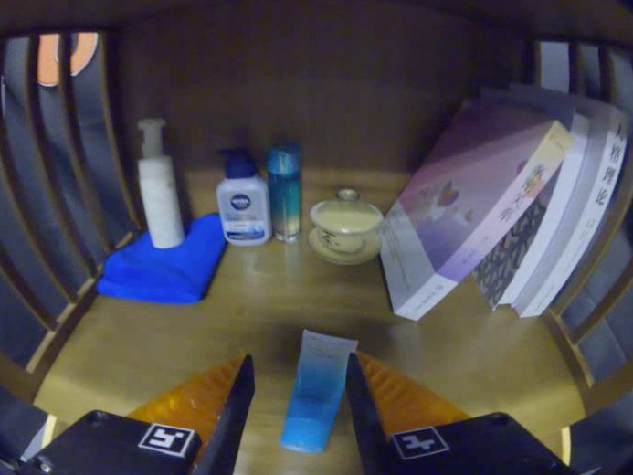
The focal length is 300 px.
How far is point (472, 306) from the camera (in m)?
0.273
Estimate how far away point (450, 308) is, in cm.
27.4
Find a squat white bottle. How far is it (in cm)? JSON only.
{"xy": [242, 199], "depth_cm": 32.5}
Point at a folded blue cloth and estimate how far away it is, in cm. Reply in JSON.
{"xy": [165, 268], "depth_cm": 29.3}
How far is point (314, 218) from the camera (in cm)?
32.5
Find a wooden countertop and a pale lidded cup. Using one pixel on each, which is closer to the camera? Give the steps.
Wooden countertop: pixel (265, 311), depth ≈ 27.6 cm
Pale lidded cup: pixel (344, 225), depth ≈ 30.9 cm
Compare the depths: 27.6 < 30.9
Answer: wooden countertop
